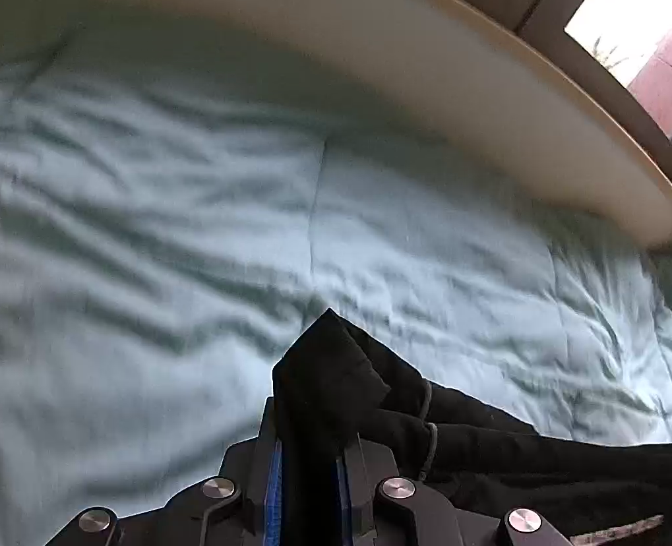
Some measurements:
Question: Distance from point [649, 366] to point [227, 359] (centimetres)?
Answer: 72.7 centimetres

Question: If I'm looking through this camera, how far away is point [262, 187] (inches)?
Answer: 15.2 inches

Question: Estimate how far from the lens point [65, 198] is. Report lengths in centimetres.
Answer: 28.2 centimetres

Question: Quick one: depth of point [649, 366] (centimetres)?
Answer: 57.3 centimetres

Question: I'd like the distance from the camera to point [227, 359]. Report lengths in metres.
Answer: 0.279 metres

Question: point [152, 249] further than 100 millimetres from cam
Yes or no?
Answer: yes

